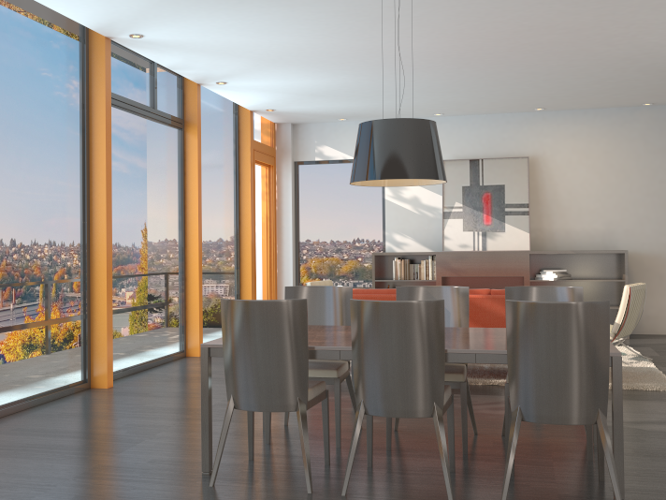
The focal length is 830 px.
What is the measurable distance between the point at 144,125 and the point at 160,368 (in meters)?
2.53

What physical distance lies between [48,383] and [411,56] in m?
4.66

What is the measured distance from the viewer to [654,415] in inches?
241

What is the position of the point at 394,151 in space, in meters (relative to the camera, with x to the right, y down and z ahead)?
(0.34, -0.55, 4.62)

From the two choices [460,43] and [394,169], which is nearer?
[394,169]

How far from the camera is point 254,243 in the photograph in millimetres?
11550

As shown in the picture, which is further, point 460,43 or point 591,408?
point 460,43

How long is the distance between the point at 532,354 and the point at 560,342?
14 cm

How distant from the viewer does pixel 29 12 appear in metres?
6.48

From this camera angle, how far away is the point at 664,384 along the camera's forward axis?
7.24 m

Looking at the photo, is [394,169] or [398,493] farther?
[394,169]

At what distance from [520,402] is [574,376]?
0.29 meters

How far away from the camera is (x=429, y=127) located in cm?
471

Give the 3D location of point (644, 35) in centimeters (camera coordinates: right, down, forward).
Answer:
(284, -197, 771)

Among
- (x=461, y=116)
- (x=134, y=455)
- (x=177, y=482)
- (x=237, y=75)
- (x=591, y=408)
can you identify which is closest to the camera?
(x=591, y=408)

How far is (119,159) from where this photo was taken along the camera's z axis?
7.98 metres

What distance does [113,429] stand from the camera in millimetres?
5652

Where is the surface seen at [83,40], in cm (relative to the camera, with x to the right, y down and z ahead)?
(-223, -187, 730)

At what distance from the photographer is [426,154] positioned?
4652mm

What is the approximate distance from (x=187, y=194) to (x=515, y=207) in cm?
482

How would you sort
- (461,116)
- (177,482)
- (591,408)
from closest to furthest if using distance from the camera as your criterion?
1. (591,408)
2. (177,482)
3. (461,116)

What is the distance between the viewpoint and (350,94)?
10.3 metres

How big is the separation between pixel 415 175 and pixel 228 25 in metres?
3.18
